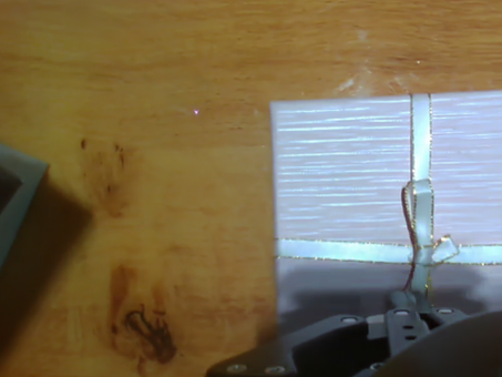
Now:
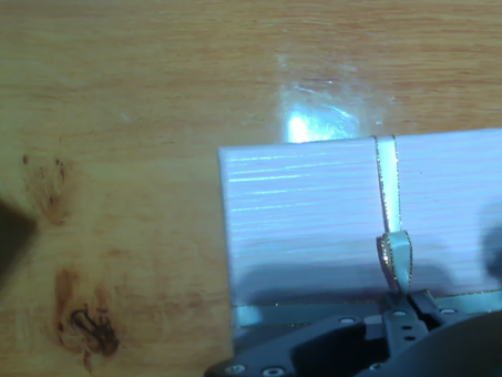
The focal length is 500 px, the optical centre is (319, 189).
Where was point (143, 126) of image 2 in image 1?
[209, 110]
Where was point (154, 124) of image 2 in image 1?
[221, 108]
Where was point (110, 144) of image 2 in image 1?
[173, 129]
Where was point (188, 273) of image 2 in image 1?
[254, 274]
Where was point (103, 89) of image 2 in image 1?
[167, 68]
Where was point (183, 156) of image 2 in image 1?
[251, 144]
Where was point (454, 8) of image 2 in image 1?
out of view
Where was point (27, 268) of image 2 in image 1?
[81, 263]
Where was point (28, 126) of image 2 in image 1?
[87, 108]
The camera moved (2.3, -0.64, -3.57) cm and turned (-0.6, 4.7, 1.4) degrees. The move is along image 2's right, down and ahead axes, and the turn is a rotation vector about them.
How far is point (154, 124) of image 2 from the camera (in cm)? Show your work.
Match in image 1: (221, 108)
Lens distortion: small
Without the rotation = (221, 108) rotated by (0.6, -4.7, -1.4) degrees = (175, 104)
Parallax in x = 175 - 154 = 21 px
Pixels from centre = 175 - 319 = -144 px
Depth = (focal length * move right - pixels from centre * move ahead) / parallax = (500 * 2.3 - (-144) * (-3.57)) / 21 = (1150 - 514.08) / 21 = 635.92 / 21 = 30.3 cm
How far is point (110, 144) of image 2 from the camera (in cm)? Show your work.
Match in image 1: (173, 129)
Lens distortion: small
Without the rotation = (173, 129) rotated by (0.6, -4.7, -1.4) degrees = (126, 126)
Parallax in y = 126 - 144 = -18 px
Pixels from centre = 126 - 189 = -63 px
Depth = (focal length * move down - pixels from centre * move ahead) / parallax = (500 * (-0.64) - (-63) * (-3.57)) / (-18) = (-320 - 224.91) / (-18) = -544.91 / (-18) = 30.3 cm
